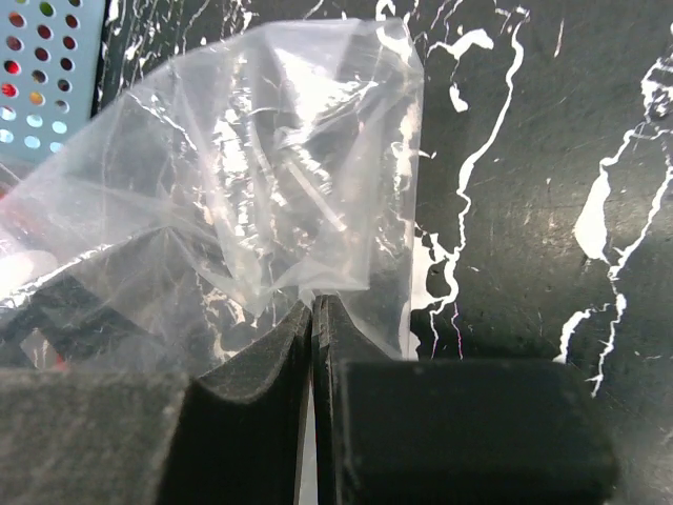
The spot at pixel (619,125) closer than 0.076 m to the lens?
No.
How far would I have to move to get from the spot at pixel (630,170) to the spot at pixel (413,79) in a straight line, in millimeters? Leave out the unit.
82
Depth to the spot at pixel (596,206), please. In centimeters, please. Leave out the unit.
12.6
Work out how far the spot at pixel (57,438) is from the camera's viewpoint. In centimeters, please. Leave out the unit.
3.1
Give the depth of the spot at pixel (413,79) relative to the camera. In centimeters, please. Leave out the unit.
16.1
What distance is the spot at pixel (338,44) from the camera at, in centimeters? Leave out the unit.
17.0
